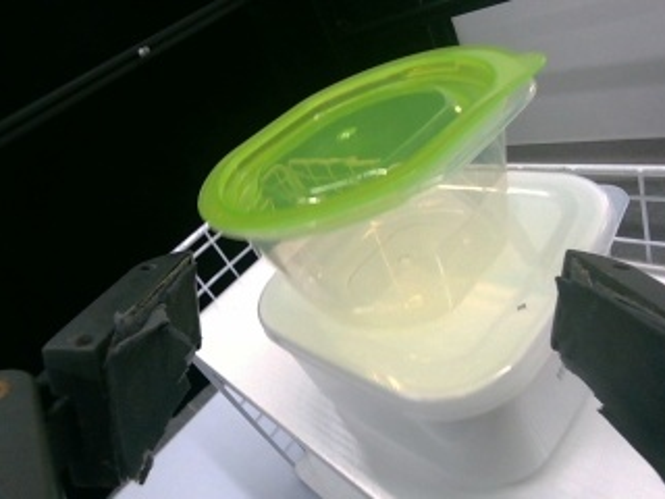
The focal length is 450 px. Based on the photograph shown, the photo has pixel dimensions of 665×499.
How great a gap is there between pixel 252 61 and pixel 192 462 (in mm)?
1023

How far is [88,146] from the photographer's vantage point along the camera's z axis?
1.011 meters

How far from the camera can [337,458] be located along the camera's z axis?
19.7 cm

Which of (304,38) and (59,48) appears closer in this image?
(59,48)

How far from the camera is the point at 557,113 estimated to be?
164.8 centimetres

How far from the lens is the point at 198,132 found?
1.155m

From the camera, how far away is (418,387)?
0.133 meters

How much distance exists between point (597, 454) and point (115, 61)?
3.770 ft

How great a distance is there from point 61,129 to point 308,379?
984 millimetres

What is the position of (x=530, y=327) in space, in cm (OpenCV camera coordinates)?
(5.8, 2.3, 13.1)

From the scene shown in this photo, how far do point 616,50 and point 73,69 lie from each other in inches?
59.64

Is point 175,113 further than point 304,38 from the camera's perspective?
No

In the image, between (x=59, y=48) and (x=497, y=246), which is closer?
(x=497, y=246)

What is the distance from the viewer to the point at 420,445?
17.1 cm

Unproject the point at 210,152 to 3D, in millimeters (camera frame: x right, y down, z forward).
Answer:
(-317, -252, 1183)

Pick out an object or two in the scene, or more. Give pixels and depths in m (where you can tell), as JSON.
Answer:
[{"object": "lidded container", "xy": [370, 156]}, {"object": "white tub", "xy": [439, 406], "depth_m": 0.127}]

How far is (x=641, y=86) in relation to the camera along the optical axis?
4.630 feet

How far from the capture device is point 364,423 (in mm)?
202
